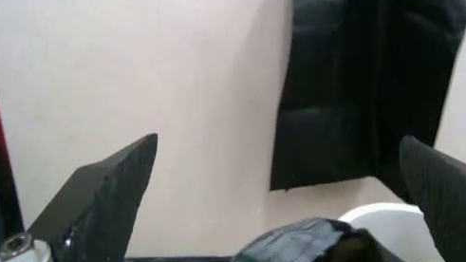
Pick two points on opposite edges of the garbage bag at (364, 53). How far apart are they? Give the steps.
Actual span: about 23.5 cm
Opposite edges: (290, 46), (453, 63)
Span in pixels = sqrt((453 - 290)^2 + (63 - 46)^2) = 164 px
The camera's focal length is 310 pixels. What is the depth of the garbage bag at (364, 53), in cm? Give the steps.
Depth = focal length * actual span / span in pixels = 310 * 23.5 / 164 = 44.4 cm
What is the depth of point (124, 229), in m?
0.100
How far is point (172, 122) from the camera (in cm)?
54.0
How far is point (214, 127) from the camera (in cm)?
55.0
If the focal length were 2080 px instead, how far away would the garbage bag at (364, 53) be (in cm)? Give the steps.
Depth = focal length * actual span / span in pixels = 2080 * 23.5 / 164 = 298.0 cm
